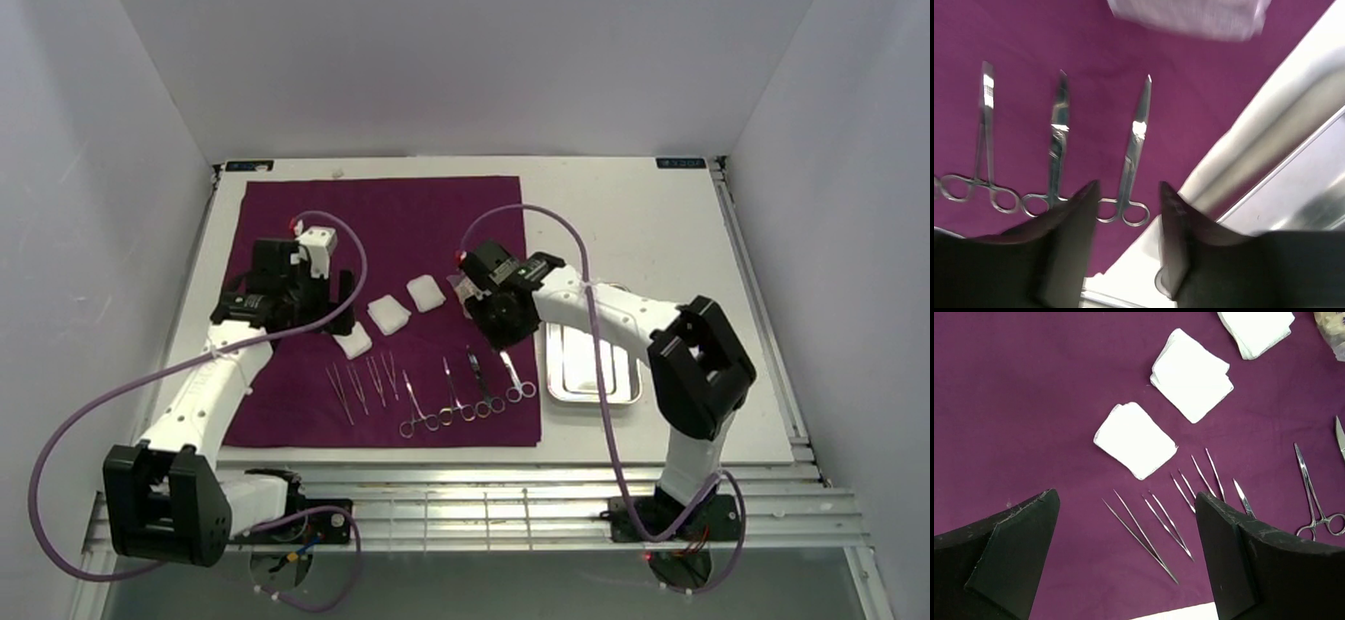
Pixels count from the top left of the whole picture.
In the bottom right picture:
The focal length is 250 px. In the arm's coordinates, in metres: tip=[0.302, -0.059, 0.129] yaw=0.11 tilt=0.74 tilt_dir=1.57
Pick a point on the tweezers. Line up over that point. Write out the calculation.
Tweezers: pixel (1143, 533)
Where the gripper would land: (1120, 468)
Error right in the image: about 0.024 m
Error up in the image: about -0.072 m
Image right, in the arm's axes = (cos(yaw), sin(yaw)) = (cos(0.11), sin(0.11)) = (0.994, 0.110)
Image up, in the arm's axes = (-sin(yaw), cos(yaw)) = (-0.110, 0.994)
Move = error right * image right + error up * image up = 0.024 * (0.994, 0.110) + (-0.072) * (-0.110, 0.994) = (0.032, -0.069) m
Target = tip + move = (0.302, -0.059) + (0.032, -0.069) = (0.334, -0.128) m
Length of the move = sqrt(0.032^2 + (-0.069)^2) = 0.076 m
Lined up before moving (within 0.02 m)? 0.076 >= 0.02, so no
